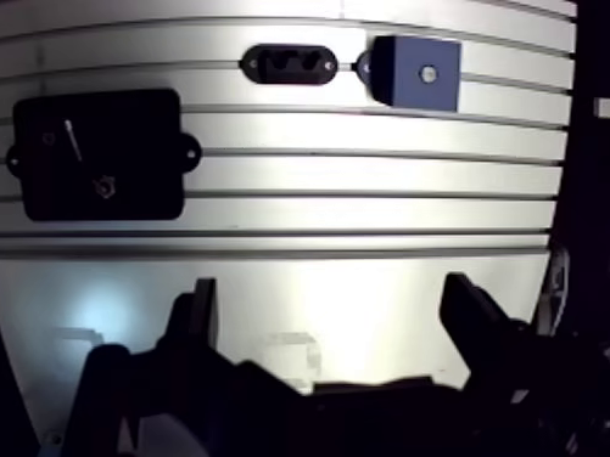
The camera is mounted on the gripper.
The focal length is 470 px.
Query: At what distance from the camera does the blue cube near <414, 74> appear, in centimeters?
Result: Around 44.7 cm.
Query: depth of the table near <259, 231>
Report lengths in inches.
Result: Around 22.2 in.
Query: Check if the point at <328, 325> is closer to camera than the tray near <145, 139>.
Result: no
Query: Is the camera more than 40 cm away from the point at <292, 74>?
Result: yes
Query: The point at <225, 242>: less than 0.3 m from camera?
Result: no
